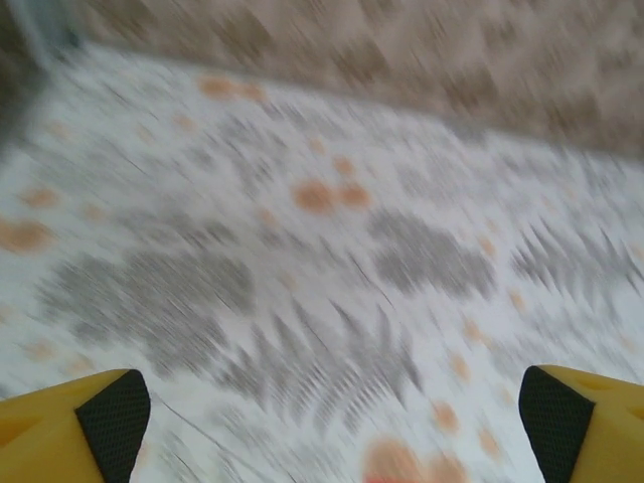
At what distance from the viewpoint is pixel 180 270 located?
31.8 centimetres

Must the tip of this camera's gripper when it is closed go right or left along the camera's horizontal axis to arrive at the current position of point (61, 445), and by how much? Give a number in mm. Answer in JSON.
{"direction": "left", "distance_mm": 46}

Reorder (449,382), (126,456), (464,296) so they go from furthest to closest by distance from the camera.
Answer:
1. (464,296)
2. (449,382)
3. (126,456)

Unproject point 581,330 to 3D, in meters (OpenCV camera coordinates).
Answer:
(0.237, 0.082, 0.359)

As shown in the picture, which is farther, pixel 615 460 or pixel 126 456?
pixel 126 456

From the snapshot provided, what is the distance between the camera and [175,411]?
0.866 feet

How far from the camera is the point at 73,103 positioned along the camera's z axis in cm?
38.9

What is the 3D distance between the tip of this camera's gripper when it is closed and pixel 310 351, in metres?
0.215

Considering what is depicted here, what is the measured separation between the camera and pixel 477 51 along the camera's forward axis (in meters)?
0.447

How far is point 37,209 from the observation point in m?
0.322

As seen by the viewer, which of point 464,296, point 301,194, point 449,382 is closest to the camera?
point 449,382

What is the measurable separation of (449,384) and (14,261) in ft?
1.148

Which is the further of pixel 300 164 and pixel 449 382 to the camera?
pixel 300 164

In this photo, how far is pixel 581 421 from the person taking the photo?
7.2 cm

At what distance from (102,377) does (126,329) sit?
228 millimetres

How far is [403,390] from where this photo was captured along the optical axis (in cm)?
30.0

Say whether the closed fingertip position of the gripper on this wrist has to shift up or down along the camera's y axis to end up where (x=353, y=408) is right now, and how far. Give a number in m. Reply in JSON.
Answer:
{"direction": "down", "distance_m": 0.087}

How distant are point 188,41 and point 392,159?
283 mm

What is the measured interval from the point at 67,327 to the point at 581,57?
1.876ft

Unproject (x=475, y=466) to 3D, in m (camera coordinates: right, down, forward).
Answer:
(0.109, 0.162, 0.281)

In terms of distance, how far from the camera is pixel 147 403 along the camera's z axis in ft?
0.310

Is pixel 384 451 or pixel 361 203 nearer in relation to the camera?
pixel 384 451

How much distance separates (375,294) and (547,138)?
348 millimetres

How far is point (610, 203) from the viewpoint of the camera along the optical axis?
0.462 m

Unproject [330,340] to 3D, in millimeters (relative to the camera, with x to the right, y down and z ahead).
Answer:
(4, 78, 310)

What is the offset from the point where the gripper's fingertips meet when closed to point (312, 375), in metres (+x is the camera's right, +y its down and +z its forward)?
(-0.012, 0.066, 0.199)

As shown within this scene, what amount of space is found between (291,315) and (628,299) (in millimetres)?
340
